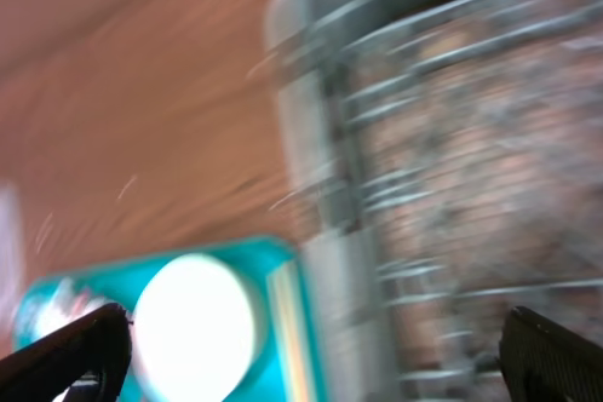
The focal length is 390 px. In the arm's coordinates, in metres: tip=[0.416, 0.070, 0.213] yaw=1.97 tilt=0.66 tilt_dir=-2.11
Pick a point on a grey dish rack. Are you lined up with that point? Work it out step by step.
Grey dish rack: at (490, 98)
Spot straight below the gripper: (435, 253)
Error right in the picture ≈ 0.040 m
Error up in the picture ≈ 0.111 m
Picture right, in the arm's axes = (cos(yaw), sin(yaw)) = (cos(1.97), sin(1.97)) = (-0.389, 0.921)
Picture up, in the arm's axes = (-sin(yaw), cos(yaw)) = (-0.921, -0.389)
Move = error right * picture right + error up * picture up = 0.040 * (-0.389, 0.921) + 0.111 * (-0.921, -0.389) = (-0.118, -0.006) m
New position = tip + move = (0.416, 0.070) + (-0.118, -0.006) = (0.298, 0.064) m
Distance to move = sqrt((-0.118)^2 + (-0.006)^2) = 0.118 m
Lined up (within 0.02 m)? 0.118 >= 0.02, so no
